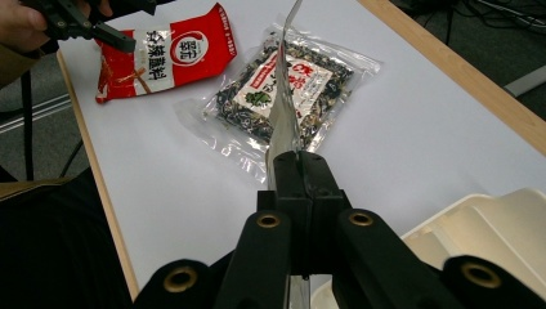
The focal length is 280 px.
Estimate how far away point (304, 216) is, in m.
0.08
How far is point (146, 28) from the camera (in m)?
0.48
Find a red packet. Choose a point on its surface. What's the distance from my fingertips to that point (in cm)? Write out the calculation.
Where the fingertips would meet: at (294, 171), depth ~ 11.2 cm
Red packet: at (184, 53), depth ~ 44.3 cm
Forward = object depth - fingertip depth = 44.3 - 11.2 = 33.1 cm
Right of the fingertips ~ -14.8 cm
Down from the fingertips ~ -16.7 cm
Distance = sqrt(forward**2 + right**2 + down**2) = sqrt(33.1**2 + (-14.8)**2 + (-16.7)**2) = 39.9 cm
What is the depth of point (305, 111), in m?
0.38
